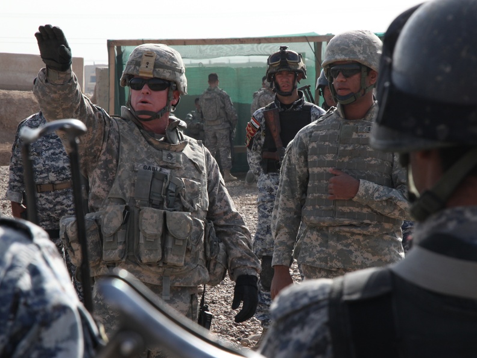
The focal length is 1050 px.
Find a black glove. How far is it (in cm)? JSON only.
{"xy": [245, 297], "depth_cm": 394.3}
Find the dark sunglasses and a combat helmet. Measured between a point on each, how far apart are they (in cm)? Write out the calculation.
Dark sunglasses: pixel (150, 83), depth ≈ 392.0 cm
Combat helmet: pixel (157, 69), depth ≈ 392.2 cm
Difference across the image ≈ 5.8 cm
Depth difference = 392.2 − 392.0 = 0.2 cm
Total distance = √(difference across the image² + depth difference²) = √(5.8² + 0.2²) = 5.8 cm
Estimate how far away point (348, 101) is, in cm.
391.5
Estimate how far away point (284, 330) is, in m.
2.23
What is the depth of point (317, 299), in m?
2.23
